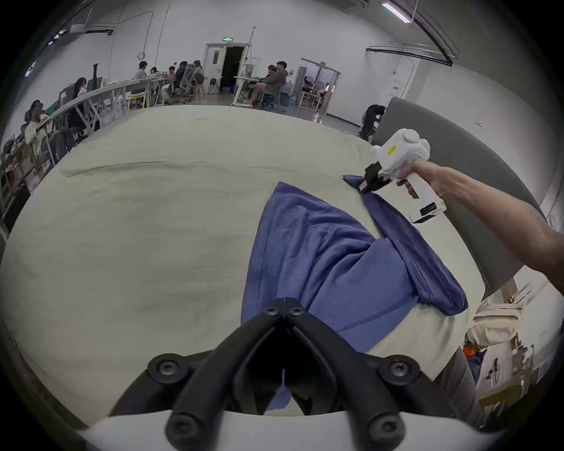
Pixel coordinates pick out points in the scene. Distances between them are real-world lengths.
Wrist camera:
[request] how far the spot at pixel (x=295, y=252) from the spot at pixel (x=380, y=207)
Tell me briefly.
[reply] roughly 30.6cm
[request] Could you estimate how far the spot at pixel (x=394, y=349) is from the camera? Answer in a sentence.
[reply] It's roughly 16.6cm from the lens.
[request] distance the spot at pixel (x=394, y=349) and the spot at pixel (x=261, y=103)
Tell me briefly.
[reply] Estimated: 477.4cm.
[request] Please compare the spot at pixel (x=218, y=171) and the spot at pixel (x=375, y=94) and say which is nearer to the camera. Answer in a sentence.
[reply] The spot at pixel (x=218, y=171) is closer to the camera.
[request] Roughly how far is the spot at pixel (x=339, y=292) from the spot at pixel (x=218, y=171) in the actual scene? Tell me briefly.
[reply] 34.0cm or so.
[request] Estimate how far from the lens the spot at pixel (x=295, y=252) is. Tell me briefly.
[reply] Approximately 24.5cm.
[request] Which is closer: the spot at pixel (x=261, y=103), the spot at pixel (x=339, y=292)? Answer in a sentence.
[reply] It looks like the spot at pixel (x=339, y=292) is nearer.
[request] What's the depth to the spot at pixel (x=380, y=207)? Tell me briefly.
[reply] Depth: 40.2cm.
